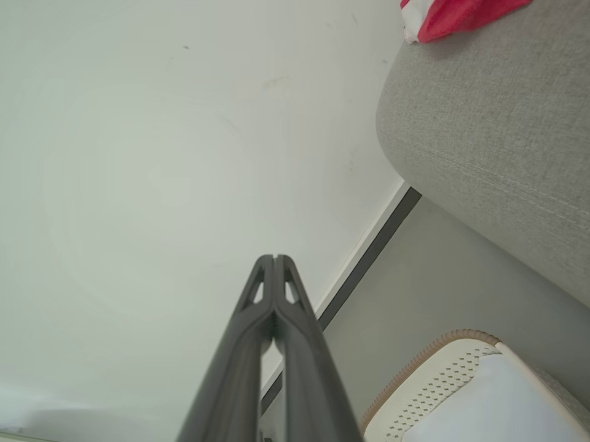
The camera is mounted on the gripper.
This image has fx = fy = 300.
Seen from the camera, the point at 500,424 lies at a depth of 0.370 m.
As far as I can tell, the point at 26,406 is 0.792 m from the camera.
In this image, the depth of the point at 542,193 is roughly 0.187 m.
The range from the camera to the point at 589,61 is 0.163 m.
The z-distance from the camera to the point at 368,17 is 0.570 m.
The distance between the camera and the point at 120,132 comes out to 0.568 m.
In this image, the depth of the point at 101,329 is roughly 0.736 m.
